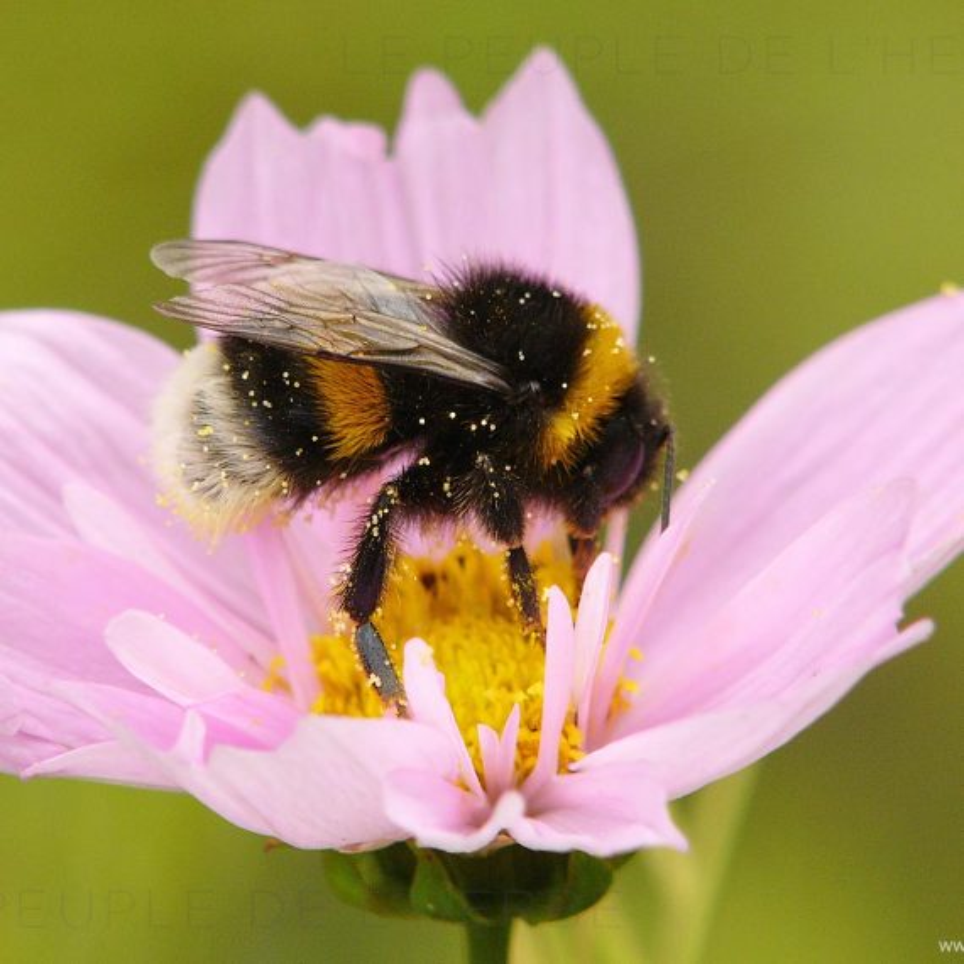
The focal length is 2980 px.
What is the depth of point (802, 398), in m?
0.11
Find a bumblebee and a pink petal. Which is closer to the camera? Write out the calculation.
Bumblebee: at (406, 403), depth ≈ 9.6 cm
Pink petal: at (435, 186), depth ≈ 11.7 cm
Comparison: 9.6 < 11.7
Answer: bumblebee
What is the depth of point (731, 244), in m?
0.15
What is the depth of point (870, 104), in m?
0.15
